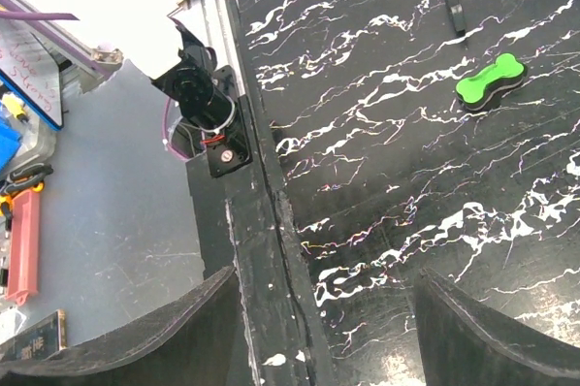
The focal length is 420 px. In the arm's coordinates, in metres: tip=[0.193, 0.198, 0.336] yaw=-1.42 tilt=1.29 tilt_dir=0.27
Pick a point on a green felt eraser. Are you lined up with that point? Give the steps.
Green felt eraser: pixel (480, 89)
Going straight down, the gripper lands at: (440, 349)
Error right in the image ≈ 0.080 m
Error up in the image ≈ 0.281 m
Image right, in the arm's axes = (cos(yaw), sin(yaw)) = (cos(-1.42), sin(-1.42)) = (0.150, -0.989)
Image up, in the arm's axes = (-sin(yaw), cos(yaw)) = (0.989, 0.150)
Move = error right * image right + error up * image up = 0.080 * (0.150, -0.989) + 0.281 * (0.989, 0.150) = (0.290, -0.037) m
Goal = tip + move = (0.193, 0.198) + (0.290, -0.037) = (0.483, 0.161) m
Length of the move = sqrt(0.290^2 + (-0.037)^2) = 0.292 m
Lined up (within 0.02 m)? 0.292 >= 0.02, so no
